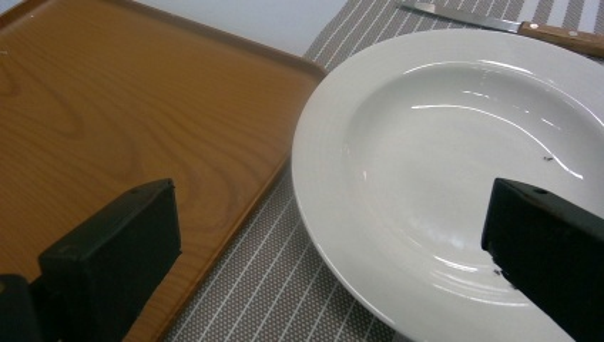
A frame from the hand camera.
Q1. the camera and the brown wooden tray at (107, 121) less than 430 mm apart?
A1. yep

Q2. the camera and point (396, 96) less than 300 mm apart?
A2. yep

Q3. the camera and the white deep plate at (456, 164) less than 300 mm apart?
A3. yep

